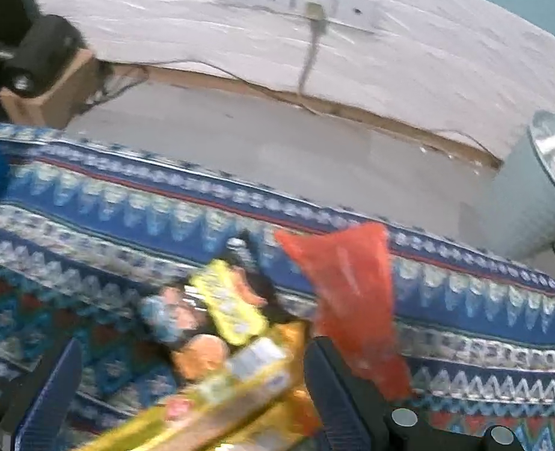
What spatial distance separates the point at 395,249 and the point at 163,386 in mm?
206

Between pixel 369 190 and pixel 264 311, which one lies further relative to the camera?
pixel 369 190

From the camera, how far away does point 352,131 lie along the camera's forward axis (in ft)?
2.730

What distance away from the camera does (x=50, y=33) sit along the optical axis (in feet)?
2.221

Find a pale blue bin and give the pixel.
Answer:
[551,184]

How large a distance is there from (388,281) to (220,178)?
0.505 feet

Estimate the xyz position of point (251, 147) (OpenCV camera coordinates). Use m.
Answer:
(-0.052, -0.168, 0.788)

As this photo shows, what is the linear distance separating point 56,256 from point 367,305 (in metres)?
0.239

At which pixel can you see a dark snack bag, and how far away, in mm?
(202, 322), 239 mm

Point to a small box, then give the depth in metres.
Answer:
[65, 88], 0.726 metres

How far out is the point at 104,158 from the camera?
296 mm

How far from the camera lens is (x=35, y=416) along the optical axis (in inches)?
2.45

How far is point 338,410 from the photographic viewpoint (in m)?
0.085

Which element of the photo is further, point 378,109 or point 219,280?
point 378,109

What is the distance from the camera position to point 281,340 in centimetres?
23.4

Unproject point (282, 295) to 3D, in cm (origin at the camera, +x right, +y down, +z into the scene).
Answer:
(0.5, 5.2, 27.8)

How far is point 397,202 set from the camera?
2.504 ft

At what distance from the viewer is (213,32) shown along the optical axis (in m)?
0.732

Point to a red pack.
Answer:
(352, 298)

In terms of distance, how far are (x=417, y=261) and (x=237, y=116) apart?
24.94 inches

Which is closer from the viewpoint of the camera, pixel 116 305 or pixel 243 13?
pixel 116 305
